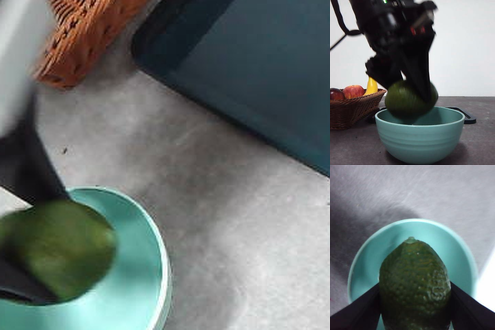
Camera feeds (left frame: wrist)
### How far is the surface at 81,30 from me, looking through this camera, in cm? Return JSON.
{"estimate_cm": 39.6}

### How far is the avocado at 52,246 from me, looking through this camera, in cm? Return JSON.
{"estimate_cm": 26.6}

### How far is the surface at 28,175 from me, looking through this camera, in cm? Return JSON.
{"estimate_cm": 27.6}

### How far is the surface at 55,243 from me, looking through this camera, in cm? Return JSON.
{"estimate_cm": 26.6}

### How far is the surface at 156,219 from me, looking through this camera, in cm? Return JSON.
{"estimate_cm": 38.1}

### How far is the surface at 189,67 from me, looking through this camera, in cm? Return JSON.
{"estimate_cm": 42.4}

